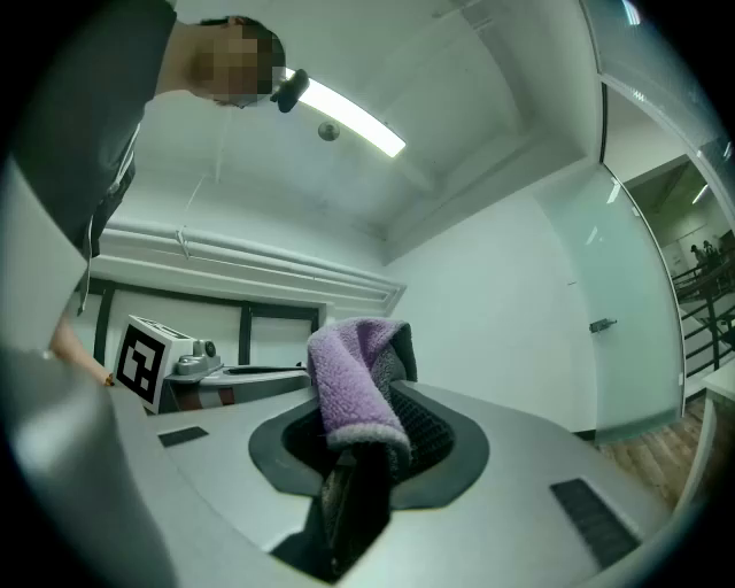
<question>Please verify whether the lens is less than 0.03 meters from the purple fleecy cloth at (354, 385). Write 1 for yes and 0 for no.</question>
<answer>0</answer>
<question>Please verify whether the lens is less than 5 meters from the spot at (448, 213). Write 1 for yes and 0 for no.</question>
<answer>1</answer>
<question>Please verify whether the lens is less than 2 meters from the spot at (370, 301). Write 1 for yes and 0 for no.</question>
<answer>0</answer>
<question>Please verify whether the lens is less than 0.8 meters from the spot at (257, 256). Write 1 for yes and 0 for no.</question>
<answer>0</answer>
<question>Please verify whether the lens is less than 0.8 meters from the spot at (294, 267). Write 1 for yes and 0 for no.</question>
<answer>0</answer>
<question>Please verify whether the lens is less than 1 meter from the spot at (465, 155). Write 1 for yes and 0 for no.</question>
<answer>0</answer>
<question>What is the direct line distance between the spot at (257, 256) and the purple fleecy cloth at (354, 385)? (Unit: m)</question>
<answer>Around 1.75 meters</answer>
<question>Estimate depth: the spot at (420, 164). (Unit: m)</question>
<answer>Around 2.07 meters</answer>
